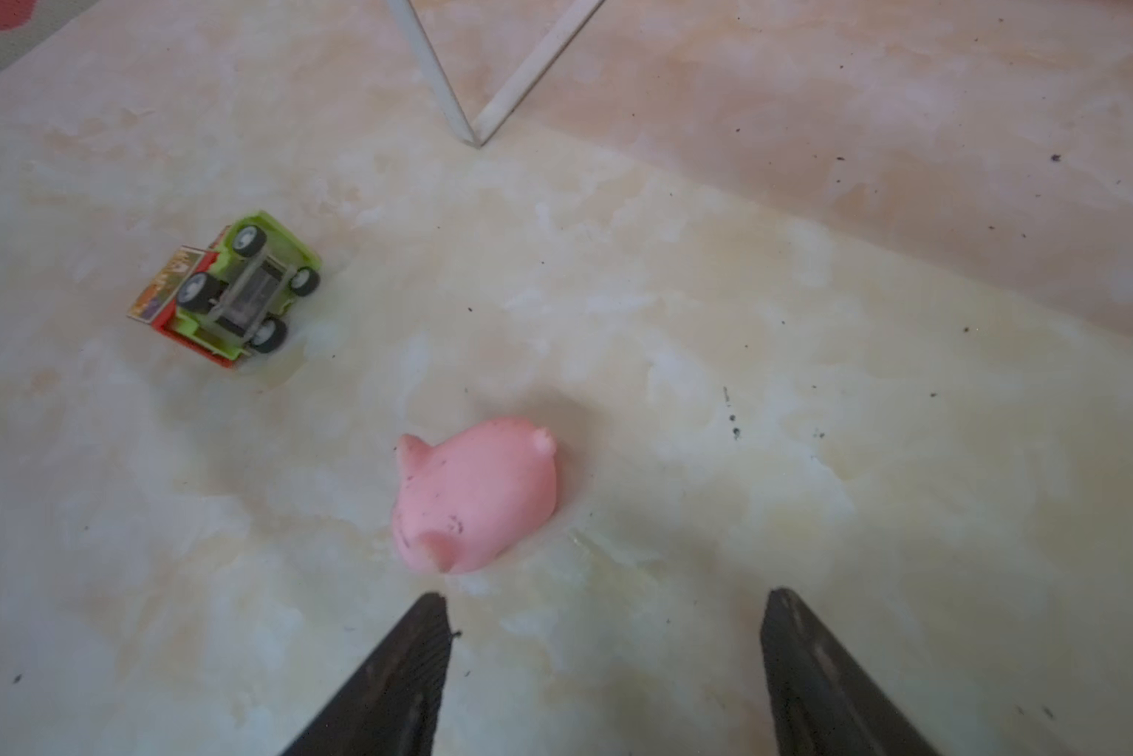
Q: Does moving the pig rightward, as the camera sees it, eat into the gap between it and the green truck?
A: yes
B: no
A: B
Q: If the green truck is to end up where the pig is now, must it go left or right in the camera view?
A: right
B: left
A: A
